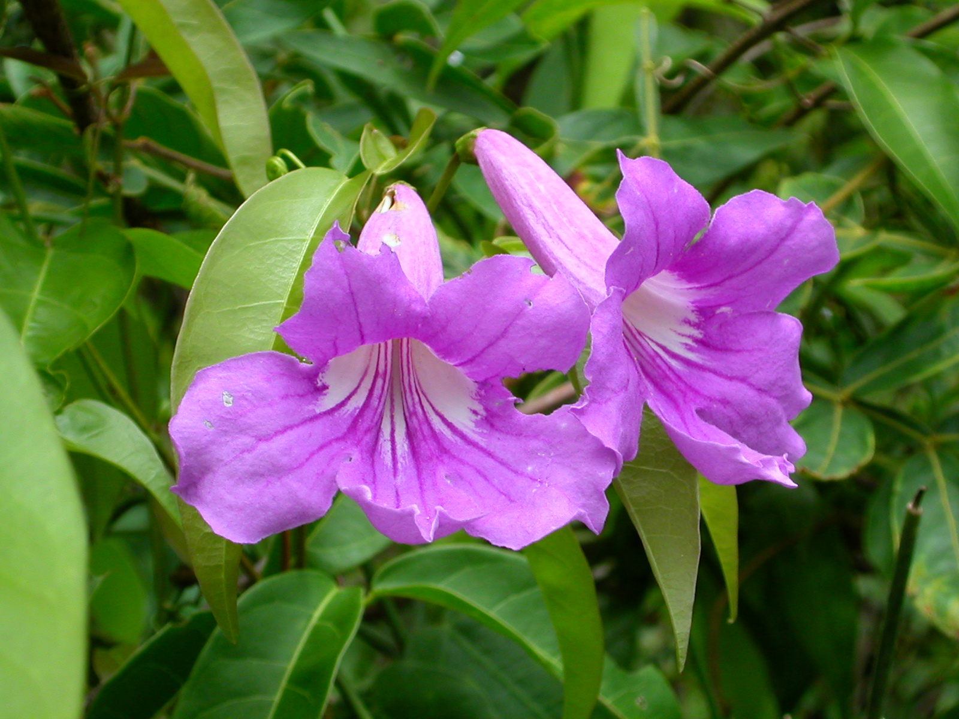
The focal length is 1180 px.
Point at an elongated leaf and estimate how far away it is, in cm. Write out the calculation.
Location: (250, 321)
Opposite edges: (223, 632), (285, 175)
Size in pixels = sqrt((285 - 223)^2 + (632 - 175)^2) = 461 px
Actual size: about 6.7 cm
Distance from the camera = focal length * actual size / size in pixels = 1180 * 6.7 / 461 = 17.1 cm
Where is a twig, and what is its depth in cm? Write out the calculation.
Location: (177, 157)
Opposite edges: (124, 140), (232, 177)
Size in pixels = sqrt((232 - 124)^2 + (177 - 140)^2) = 114 px
Actual size: about 2.4 cm
Distance from the camera = focal length * actual size / size in pixels = 1180 * 2.4 / 114 = 24.8 cm
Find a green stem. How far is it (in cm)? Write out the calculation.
Location: (444, 182)
Opposite edges: (429, 211), (458, 153)
Size in pixels = sqrt((458 - 429)^2 + (211 - 153)^2) = 65 px
Actual size: about 1.1 cm
Distance from the camera = focal length * actual size / size in pixels = 1180 * 1.1 / 65 = 20.0 cm
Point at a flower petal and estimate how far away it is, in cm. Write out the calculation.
Location: (256, 446)
Opposite edges: (244, 356), (266, 536)
Size in pixels = sqrt((266 - 244)^2 + (536 - 356)^2) = 181 px
Actual size: about 2.5 cm
Distance from the camera = focal length * actual size / size in pixels = 1180 * 2.5 / 181 = 16.3 cm
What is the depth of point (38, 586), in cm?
11.6
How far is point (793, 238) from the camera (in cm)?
19.3
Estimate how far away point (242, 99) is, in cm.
19.3
